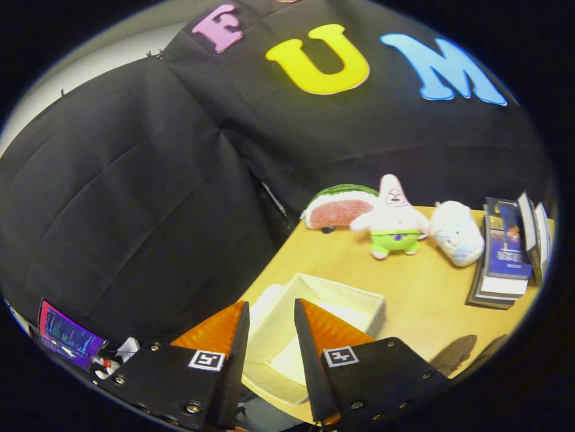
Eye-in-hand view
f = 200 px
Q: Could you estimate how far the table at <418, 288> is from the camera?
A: Approx. 36.8cm.
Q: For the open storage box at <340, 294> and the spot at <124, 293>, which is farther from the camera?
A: The spot at <124, 293>.
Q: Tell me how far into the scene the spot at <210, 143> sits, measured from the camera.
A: Approx. 91.3cm.
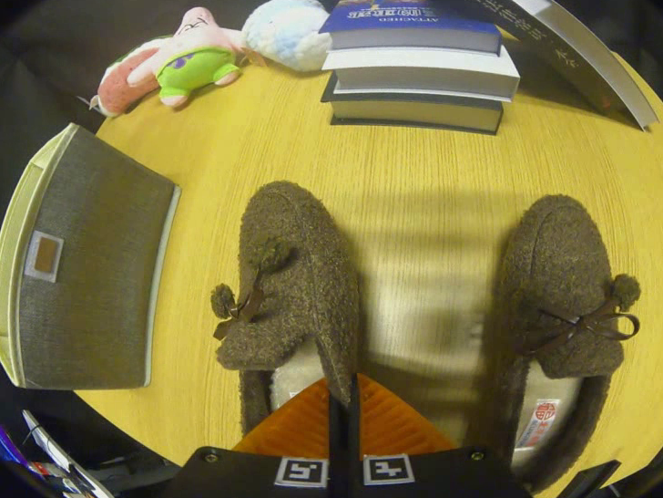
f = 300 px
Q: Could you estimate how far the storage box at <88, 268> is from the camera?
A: Approx. 20.4cm.
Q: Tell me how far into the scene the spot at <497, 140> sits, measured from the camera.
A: Approx. 24.1cm.
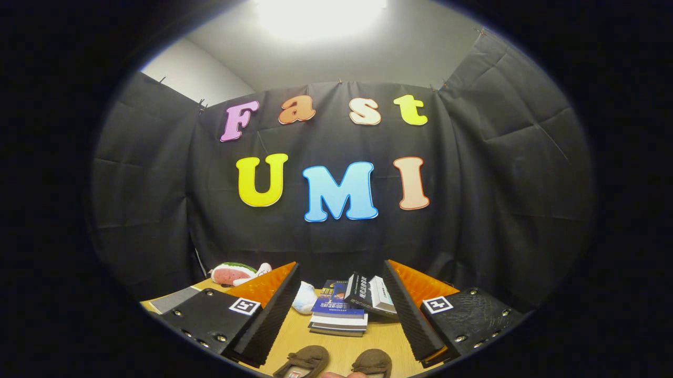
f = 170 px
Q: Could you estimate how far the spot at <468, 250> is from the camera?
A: Approx. 71.4cm.
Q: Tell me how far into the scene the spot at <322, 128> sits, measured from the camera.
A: Approx. 90.0cm.
